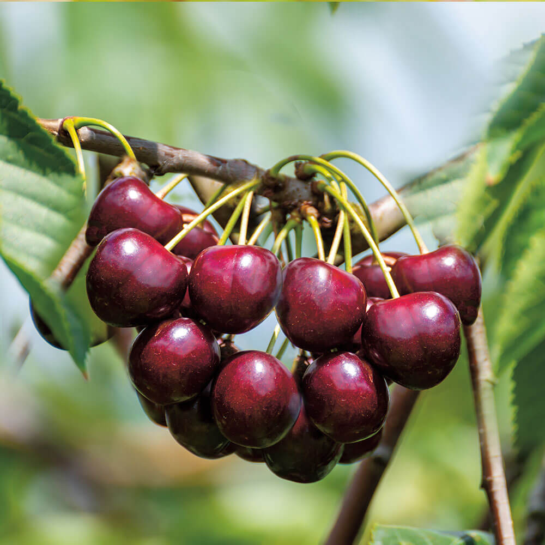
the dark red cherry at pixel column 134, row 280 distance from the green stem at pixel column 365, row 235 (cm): 7
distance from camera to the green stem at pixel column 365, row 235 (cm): 25
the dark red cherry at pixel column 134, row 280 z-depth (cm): 23
